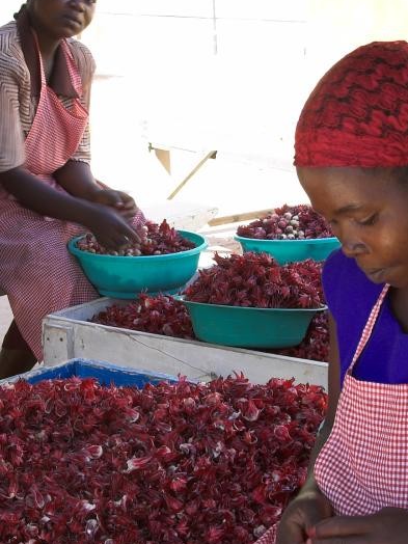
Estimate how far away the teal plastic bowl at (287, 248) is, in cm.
392.8
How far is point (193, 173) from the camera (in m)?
6.81
